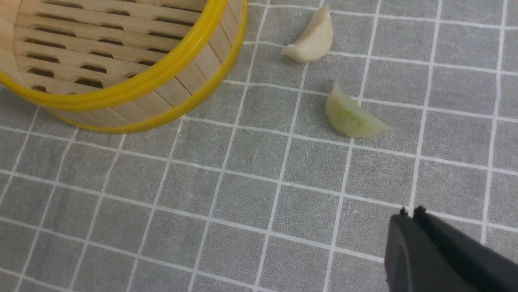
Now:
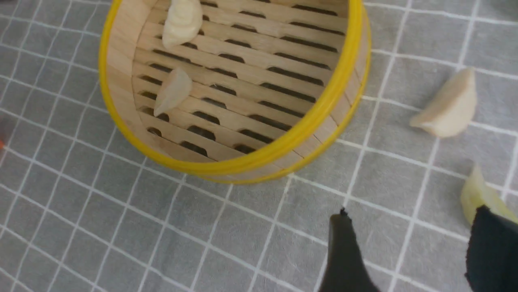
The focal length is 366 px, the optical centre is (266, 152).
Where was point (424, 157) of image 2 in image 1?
[296, 83]
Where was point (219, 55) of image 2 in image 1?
[105, 12]
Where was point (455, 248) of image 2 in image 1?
[325, 151]
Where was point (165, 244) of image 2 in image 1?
[56, 202]
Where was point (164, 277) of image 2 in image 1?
[57, 234]
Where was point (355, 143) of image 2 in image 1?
[239, 81]
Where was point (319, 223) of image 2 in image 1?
[211, 153]
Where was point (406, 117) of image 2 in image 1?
[279, 52]
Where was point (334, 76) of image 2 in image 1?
[206, 3]
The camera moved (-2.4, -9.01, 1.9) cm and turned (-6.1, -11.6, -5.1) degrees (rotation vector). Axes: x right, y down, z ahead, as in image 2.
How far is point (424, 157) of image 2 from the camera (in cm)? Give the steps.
Match in image 1: (296, 83)
Lens distortion: small
Without the rotation = (296, 83) rotated by (6.1, 11.6, 5.1) degrees = (383, 44)
Parallax in y = 44 - 157 = -113 px
Pixels from centre = 44 - 152 = -108 px
Depth = (focal length * move down - pixels from centre * move ahead) / parallax = (366 * (-9.01) - (-108) * 1.9) / (-113) = (-3297.66 - (-205.2)) / (-113) = -3092.46 / (-113) = 27.4 cm
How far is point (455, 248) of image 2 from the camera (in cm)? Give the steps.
Match in image 1: (325, 151)
Lens distortion: small
Without the rotation = (325, 151) rotated by (6.1, 11.6, 5.1) degrees = (407, 120)
Parallax in y = 120 - 248 = -128 px
Pixels from centre = 120 - 152 = -32 px
Depth = (focal length * move down - pixels from centre * move ahead) / parallax = (366 * (-9.01) - (-32) * 1.9) / (-128) = (-3297.66 - (-60.8)) / (-128) = -3236.86 / (-128) = 25.3 cm
